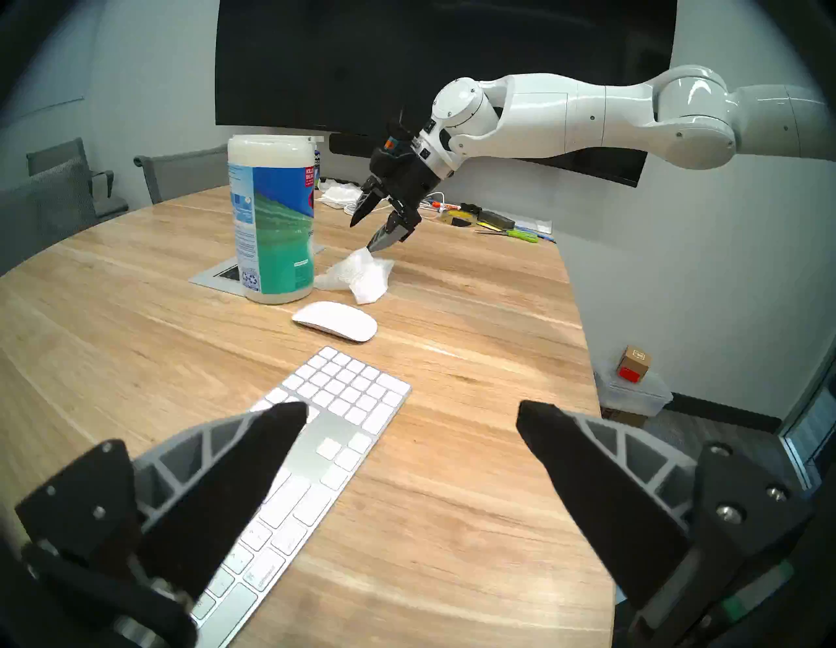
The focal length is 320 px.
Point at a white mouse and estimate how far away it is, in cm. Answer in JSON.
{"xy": [335, 318], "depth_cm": 40.4}
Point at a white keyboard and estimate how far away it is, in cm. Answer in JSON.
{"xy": [352, 399], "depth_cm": 30.6}
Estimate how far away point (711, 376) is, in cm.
133.8
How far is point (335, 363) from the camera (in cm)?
34.5
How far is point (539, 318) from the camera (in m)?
0.517
